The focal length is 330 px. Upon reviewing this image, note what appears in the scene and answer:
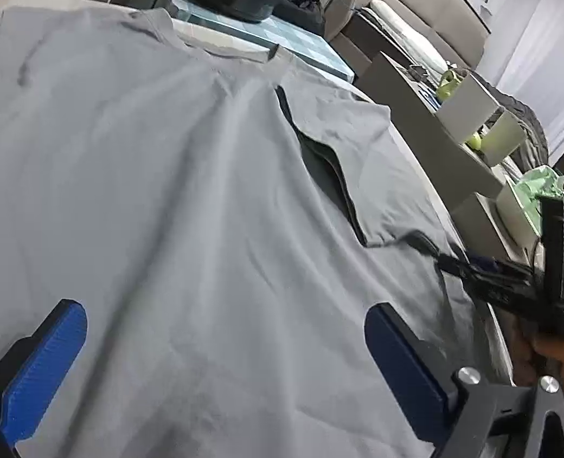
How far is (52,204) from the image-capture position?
0.504 feet

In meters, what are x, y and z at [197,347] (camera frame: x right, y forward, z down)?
(-0.043, 0.167, 0.063)

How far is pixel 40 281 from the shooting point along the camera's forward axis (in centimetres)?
13.4

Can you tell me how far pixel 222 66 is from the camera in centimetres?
36.7

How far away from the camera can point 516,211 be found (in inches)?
19.71

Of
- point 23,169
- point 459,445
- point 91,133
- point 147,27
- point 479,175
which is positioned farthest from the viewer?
point 479,175

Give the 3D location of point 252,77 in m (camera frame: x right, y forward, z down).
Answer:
(-0.031, 0.385, -0.187)

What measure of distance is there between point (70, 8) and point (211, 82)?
21.0 centimetres

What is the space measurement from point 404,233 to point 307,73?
0.931ft

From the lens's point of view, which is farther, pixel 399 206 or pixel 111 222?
pixel 399 206

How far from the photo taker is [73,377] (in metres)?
0.12

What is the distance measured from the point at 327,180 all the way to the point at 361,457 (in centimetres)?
25.4

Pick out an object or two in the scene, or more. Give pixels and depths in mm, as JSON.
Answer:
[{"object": "grey T-shirt", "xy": [103, 169], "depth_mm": 187}]

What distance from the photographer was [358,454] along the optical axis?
0.599ft

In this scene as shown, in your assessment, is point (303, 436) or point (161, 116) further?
point (161, 116)

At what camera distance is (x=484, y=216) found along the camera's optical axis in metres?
0.50

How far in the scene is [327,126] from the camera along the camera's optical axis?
40.6cm

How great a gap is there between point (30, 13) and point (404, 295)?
0.50 metres
